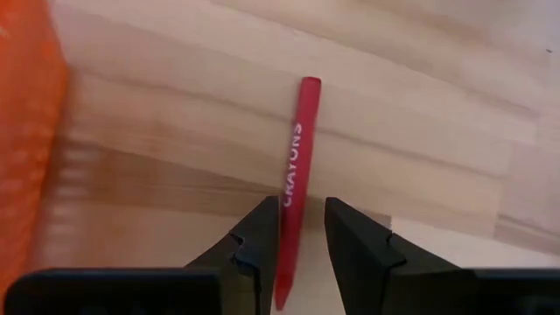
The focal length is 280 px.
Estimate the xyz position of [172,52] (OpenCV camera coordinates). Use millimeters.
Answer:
(-41, -41, 109)

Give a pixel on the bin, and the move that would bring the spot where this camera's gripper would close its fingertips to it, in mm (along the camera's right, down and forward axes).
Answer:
[25, 131], offset (-85, -27, -27)

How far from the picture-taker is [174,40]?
10.9cm

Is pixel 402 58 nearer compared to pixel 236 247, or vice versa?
pixel 236 247

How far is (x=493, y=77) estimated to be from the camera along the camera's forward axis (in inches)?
5.12

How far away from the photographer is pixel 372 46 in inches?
4.80

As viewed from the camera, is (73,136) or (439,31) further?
(439,31)

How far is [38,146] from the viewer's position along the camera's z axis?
92 mm

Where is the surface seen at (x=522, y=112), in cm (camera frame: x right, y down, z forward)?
(11.4, -2.2, 13.2)

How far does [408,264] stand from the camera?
6.0 centimetres

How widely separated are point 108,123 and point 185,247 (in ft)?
0.18

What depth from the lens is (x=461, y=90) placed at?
0.13 metres

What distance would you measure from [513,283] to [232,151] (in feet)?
0.30

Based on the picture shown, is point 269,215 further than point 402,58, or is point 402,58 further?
point 402,58

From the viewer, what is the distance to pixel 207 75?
11.0 cm

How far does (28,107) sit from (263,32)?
0.08m

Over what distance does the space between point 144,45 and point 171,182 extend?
0.05 m

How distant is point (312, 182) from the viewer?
0.383 ft

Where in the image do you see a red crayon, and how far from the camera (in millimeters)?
[301, 143], 112 millimeters
